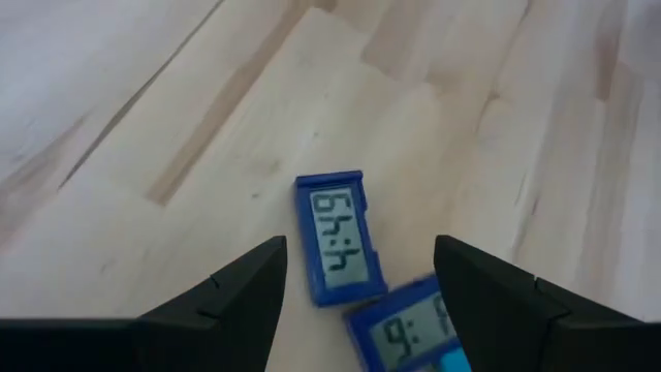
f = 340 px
[INFO] the blue digital clock near [345, 277] L-R distance from jaws (millimeters; count right as positive): -5
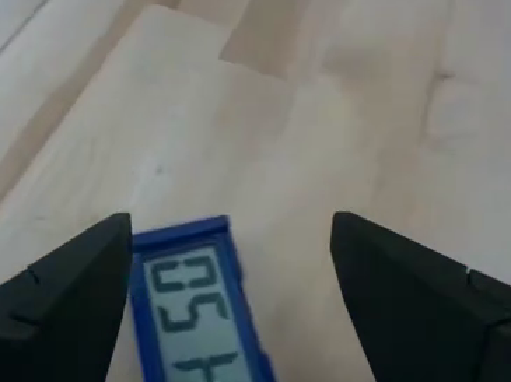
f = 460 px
[INFO] the blue digital clock L-R distance from jaws (millimeters; positive means right): -9
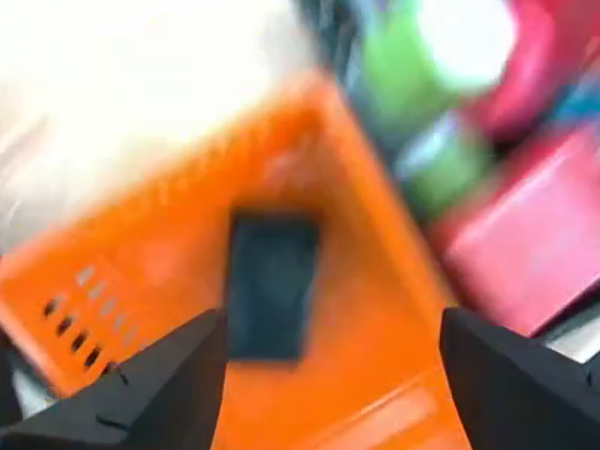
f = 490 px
[INFO] the orange tray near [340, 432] L-R distance from jaws (millimeters; positive means right): 11
